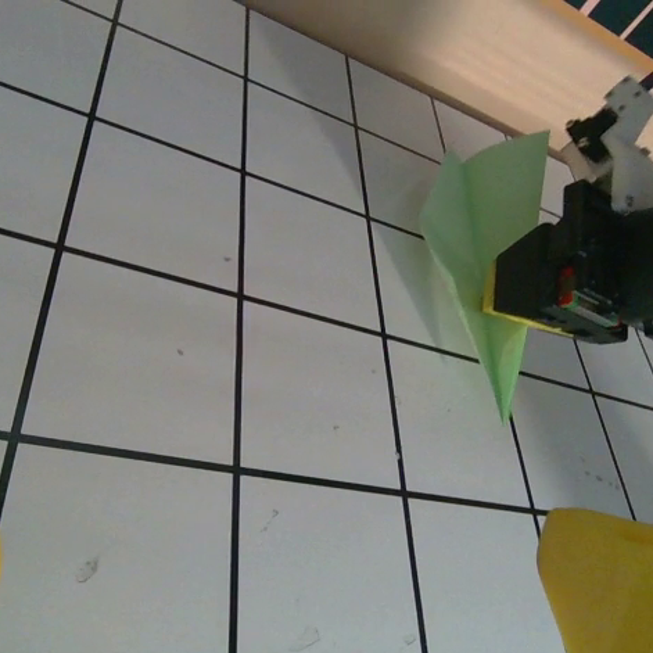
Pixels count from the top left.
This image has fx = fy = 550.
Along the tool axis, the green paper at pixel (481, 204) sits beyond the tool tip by 34.4 centimetres.
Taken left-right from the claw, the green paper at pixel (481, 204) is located 16.4 centimetres right.
